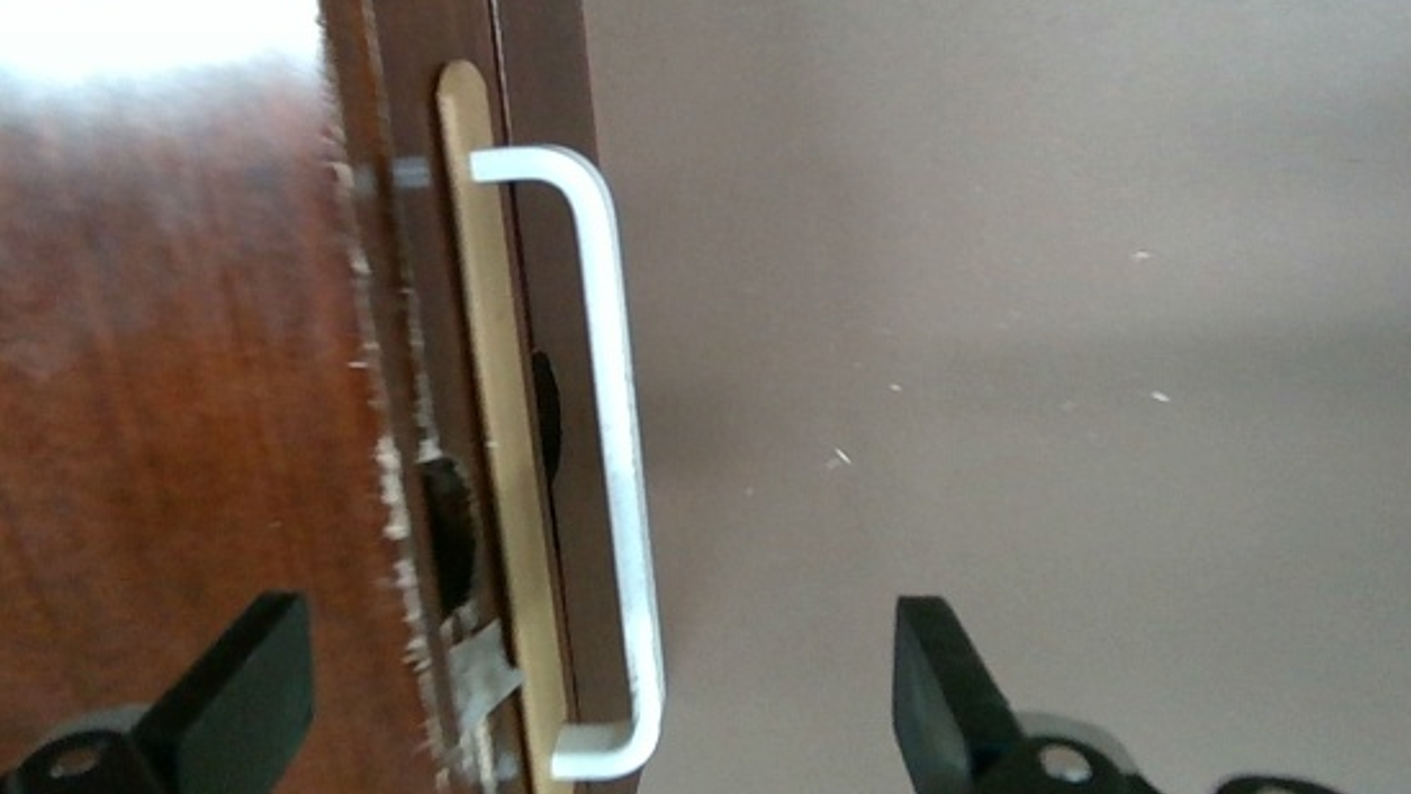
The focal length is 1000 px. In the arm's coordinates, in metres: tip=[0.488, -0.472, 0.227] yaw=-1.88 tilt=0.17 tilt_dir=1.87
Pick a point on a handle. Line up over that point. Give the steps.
Handle: at (612, 435)
Spot straight below the gripper: (722, 316)
Offset right in the image ≈ -0.012 m
Offset up in the image ≈ 0.009 m (measured in the arm's xy plane; from this camera angle, the point appears below the landing spot)
Image right, in the arm's axes = (cos(yaw), sin(yaw)) = (cos(-1.88), sin(-1.88)) = (-0.304, -0.953)
Image up, in the arm's axes = (-sin(yaw), cos(yaw)) = (0.953, -0.304)
Move = offset right * image right + offset up * image up = -0.012 * (-0.304, -0.953) + 0.009 * (0.953, -0.304) = (0.012, 0.009) m
Goal = tip + move = (0.488, -0.472) + (0.012, 0.009) = (0.500, -0.463) m
Length of the move = sqrt(0.012^2 + 0.009^2) = 0.015 m
Already lined up (within 0.02 m)? 0.015 < 0.02, so yes
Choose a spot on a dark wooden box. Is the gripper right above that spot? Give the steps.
Dark wooden box: at (88, 289)
Spot straight below the gripper: (722, 316)
Offset right in the image ≈ -0.104 m
Offset up in the image ≈ 0.054 m
Image right, in the arm's axes = (cos(yaw), sin(yaw)) = (cos(-1.88), sin(-1.88)) = (-0.304, -0.953)
Image up, in the arm's axes = (-sin(yaw), cos(yaw)) = (0.953, -0.304)
Move = offset right * image right + offset up * image up = -0.104 * (-0.304, -0.953) + 0.054 * (0.953, -0.304) = (0.083, 0.083) m
Goal = tip + move = (0.488, -0.472) + (0.083, 0.083) = (0.571, -0.389) m
Length of the move = sqrt(0.083^2 + 0.083^2) = 0.117 m
Lined up (within 0.02 m)? 0.117 >= 0.02, so no
